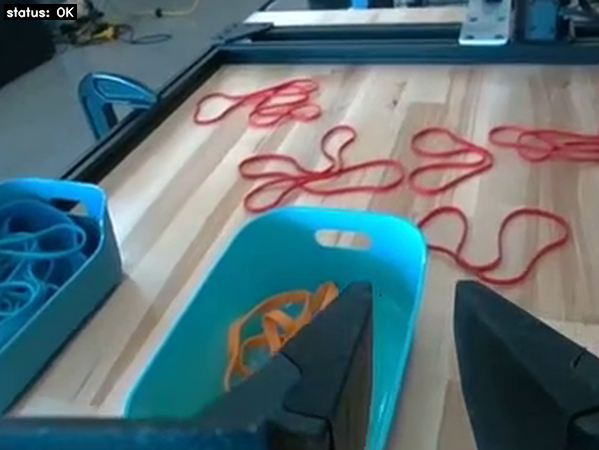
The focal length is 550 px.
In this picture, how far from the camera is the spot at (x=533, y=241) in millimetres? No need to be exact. About 341mm from the camera.
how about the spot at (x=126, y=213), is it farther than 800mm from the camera no
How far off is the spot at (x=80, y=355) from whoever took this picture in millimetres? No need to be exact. 341mm from the camera.
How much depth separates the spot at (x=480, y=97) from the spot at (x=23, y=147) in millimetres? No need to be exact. Estimated 2081mm.
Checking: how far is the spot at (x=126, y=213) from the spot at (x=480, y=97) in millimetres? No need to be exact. Roughly 327mm.
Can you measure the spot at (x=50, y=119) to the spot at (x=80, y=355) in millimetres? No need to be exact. Somewhere around 2689mm.
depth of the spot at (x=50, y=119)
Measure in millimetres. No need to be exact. Depth: 2755mm.
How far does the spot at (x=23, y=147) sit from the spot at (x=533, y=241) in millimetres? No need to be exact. Approximately 2640mm.
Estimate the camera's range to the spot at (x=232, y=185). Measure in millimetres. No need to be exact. I'd say 456mm.
